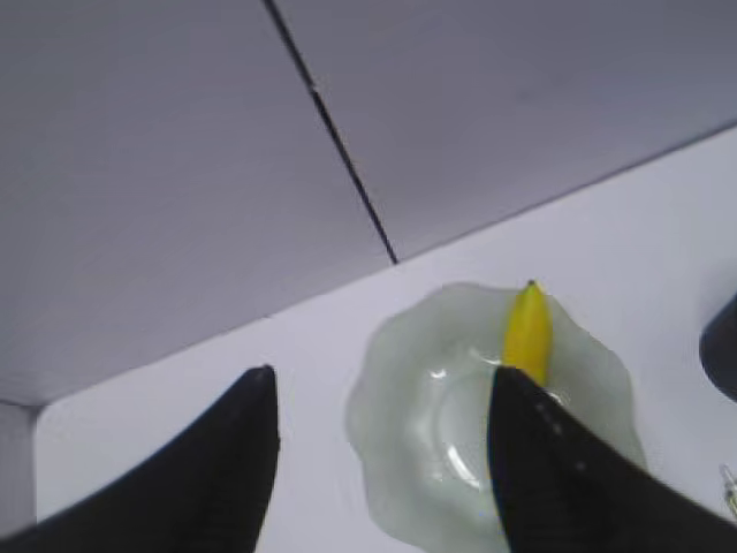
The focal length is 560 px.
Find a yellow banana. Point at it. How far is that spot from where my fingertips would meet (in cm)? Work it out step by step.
Where the fingertips would meet: pixel (381, 422), depth ≈ 12.0 cm
Yellow banana: pixel (527, 336), depth ≈ 41.3 cm
Forward = object depth - fingertip depth = 41.3 - 12.0 = 29.3 cm
Right of the fingertips ≈ 11.3 cm
Down from the fingertips ≈ 2.4 cm
Distance = √(forward² + right² + down²) = √(29.3² + 11.3² + 2.4²) = 31.5 cm
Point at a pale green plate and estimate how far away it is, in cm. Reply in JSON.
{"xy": [397, 426], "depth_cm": 47.0}
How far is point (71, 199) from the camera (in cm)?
34.0
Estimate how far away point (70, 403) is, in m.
0.550
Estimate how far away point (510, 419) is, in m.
0.102
